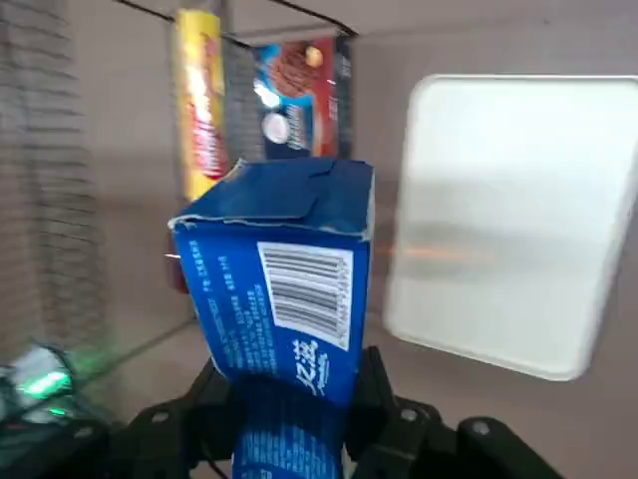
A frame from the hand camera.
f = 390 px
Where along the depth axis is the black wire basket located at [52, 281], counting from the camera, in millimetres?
About 995 millimeters
